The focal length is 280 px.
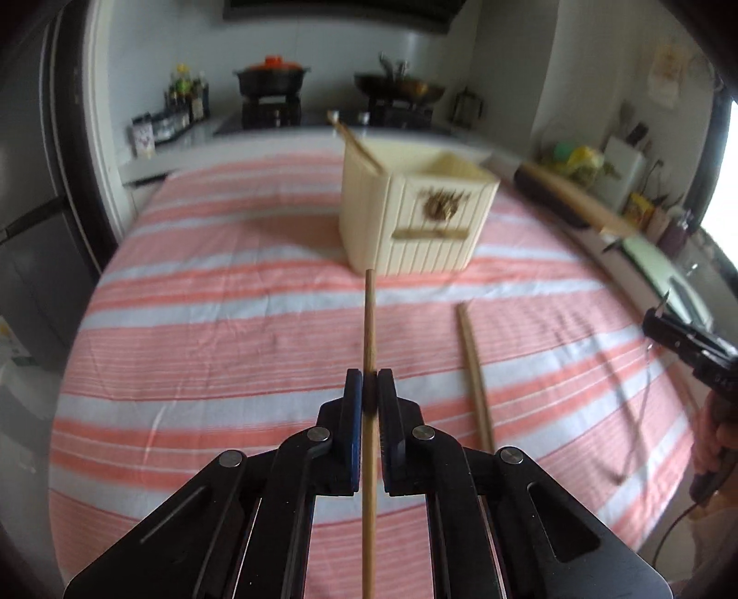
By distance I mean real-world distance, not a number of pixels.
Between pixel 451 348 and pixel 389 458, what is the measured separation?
21.4cm

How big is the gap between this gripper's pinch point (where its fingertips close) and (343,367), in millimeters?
111

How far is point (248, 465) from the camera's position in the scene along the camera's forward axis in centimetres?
6.2

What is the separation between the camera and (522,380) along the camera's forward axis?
24.6 cm

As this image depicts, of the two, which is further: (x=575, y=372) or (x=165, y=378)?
(x=575, y=372)

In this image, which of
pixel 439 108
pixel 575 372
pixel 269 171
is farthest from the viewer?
pixel 439 108

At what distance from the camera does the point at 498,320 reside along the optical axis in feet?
0.982

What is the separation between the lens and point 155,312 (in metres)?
0.244

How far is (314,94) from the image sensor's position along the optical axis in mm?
904

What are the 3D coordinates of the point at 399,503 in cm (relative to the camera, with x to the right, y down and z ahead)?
(2.3, 13.9, 16.4)

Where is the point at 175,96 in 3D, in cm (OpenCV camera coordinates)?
(-65.0, -71.4, 60.5)

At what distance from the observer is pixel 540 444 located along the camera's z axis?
198mm

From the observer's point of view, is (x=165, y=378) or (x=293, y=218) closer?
(x=165, y=378)

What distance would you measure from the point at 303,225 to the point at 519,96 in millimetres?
986

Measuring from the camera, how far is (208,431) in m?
0.179

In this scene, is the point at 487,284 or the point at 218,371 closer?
the point at 218,371

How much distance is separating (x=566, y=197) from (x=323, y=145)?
572 mm

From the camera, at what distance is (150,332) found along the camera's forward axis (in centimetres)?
22.7

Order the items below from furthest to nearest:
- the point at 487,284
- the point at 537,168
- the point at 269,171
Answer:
the point at 537,168, the point at 269,171, the point at 487,284

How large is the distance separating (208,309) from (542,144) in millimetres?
1089

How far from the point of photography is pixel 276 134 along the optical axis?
1.855 ft

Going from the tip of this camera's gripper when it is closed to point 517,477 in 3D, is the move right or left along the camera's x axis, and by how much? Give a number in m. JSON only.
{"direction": "right", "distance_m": 0.036}

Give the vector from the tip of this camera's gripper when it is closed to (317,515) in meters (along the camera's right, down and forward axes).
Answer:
(-0.033, 0.107, 0.021)

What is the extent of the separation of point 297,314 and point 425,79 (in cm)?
124.7

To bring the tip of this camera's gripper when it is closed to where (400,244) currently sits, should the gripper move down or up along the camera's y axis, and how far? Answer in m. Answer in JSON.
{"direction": "up", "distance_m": 0.099}

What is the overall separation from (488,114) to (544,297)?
99.6cm

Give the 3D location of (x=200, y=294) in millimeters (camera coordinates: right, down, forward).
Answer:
(-179, -12, 270)
